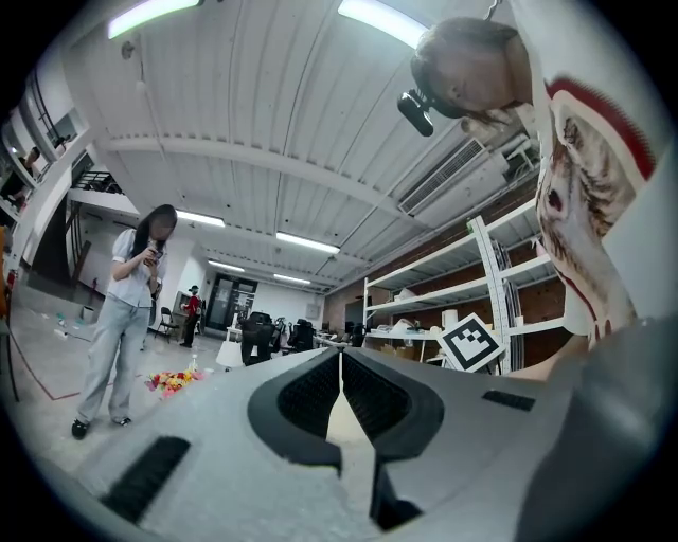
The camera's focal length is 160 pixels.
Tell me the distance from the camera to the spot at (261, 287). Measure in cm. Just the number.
546

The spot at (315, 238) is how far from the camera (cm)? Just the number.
362

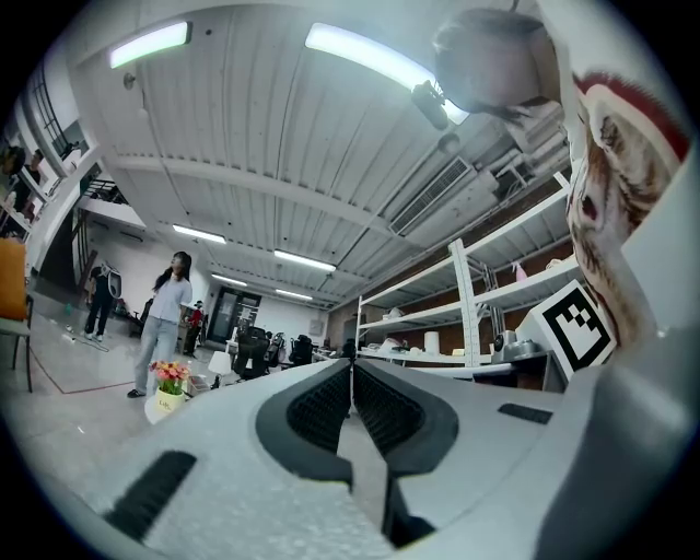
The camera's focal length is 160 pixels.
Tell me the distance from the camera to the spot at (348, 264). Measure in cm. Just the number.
404

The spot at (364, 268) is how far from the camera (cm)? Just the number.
417

